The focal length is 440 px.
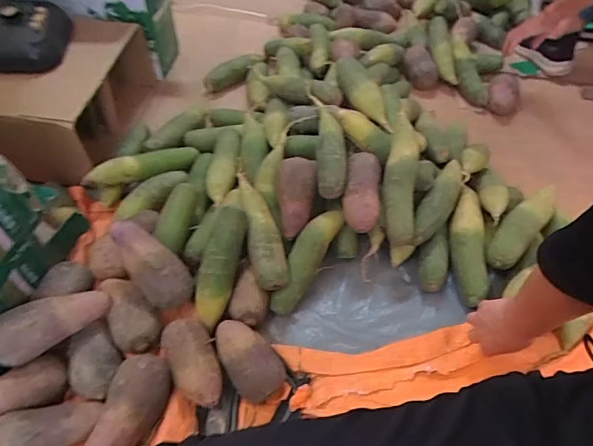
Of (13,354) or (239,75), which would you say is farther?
(239,75)

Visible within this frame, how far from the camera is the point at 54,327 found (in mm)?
642

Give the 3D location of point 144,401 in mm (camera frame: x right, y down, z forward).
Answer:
(-209, 245, 609)

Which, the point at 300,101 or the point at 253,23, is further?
the point at 253,23

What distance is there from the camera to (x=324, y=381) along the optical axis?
694 millimetres

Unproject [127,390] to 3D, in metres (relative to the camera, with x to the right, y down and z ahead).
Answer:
(-0.230, 0.228, 0.604)

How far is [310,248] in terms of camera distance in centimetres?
75.1

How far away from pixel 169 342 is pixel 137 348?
0.055m

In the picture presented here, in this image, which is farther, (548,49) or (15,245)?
(548,49)

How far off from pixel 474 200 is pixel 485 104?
0.418 m

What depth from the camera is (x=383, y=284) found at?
81.2 cm

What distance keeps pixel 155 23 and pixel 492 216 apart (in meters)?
0.899

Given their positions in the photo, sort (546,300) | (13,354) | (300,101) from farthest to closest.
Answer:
1. (300,101)
2. (13,354)
3. (546,300)

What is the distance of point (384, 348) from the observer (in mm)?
725

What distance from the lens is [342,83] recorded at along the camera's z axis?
0.903 meters

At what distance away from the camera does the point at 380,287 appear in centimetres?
80.6

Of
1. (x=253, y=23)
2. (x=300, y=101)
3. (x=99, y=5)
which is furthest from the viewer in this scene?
(x=253, y=23)

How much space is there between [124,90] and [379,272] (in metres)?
0.742

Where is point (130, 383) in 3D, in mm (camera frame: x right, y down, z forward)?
(-227, 220, 608)

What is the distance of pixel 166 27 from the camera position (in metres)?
1.136

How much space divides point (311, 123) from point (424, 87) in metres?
0.453

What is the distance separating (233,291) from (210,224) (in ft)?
0.382

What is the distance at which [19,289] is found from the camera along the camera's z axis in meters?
0.708
